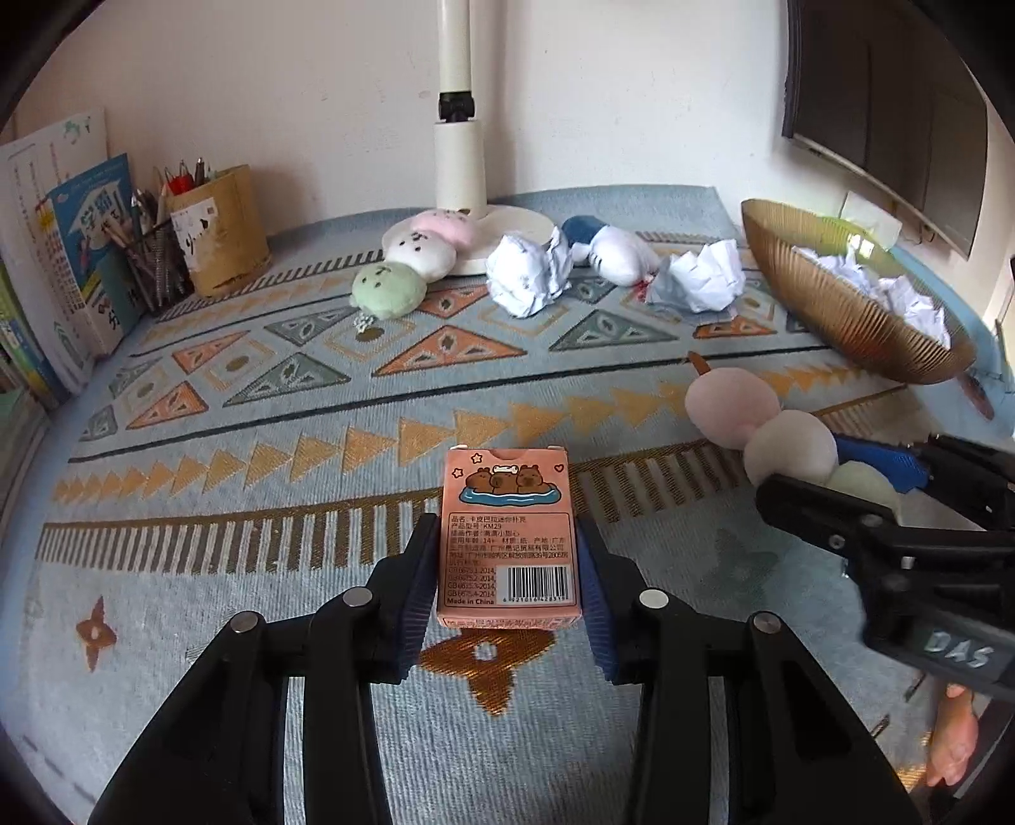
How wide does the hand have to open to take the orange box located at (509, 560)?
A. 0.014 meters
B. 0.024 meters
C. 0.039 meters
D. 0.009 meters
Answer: C
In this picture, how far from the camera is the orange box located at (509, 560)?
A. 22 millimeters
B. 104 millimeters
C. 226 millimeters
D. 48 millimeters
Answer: B
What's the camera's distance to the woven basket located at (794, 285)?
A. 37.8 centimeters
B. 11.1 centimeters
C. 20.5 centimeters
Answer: C
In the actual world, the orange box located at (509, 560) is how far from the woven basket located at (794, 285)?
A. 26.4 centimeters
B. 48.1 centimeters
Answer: A
